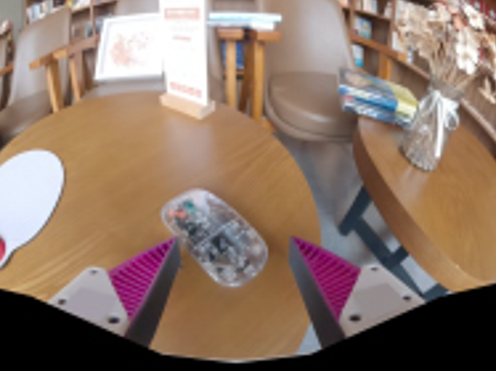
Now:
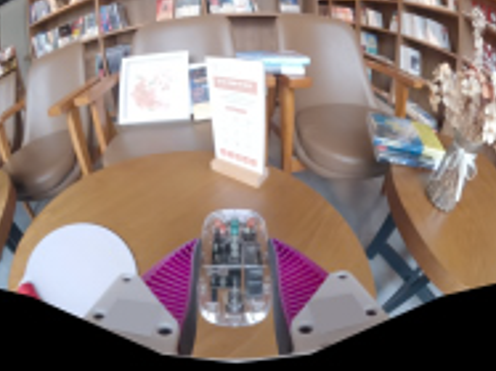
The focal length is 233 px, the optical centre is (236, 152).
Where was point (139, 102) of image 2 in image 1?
[116, 59]
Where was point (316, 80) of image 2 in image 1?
[296, 48]
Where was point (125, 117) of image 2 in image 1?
[102, 73]
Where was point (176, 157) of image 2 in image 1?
[132, 96]
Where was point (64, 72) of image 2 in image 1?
[51, 34]
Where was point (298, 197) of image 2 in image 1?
[242, 130]
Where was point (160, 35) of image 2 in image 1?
out of view
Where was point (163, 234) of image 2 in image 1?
[96, 156]
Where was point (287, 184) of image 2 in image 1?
[234, 118]
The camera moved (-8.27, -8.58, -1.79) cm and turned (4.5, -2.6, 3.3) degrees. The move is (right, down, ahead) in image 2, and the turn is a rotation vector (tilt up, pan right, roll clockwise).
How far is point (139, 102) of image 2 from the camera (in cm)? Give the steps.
In image 1: (116, 59)
Lens distortion: too large to triangulate
Depth by eye: about 88.0 cm
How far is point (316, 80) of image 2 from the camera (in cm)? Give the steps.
In image 1: (296, 48)
Lens distortion: too large to triangulate
Depth by eye: about 96.5 cm
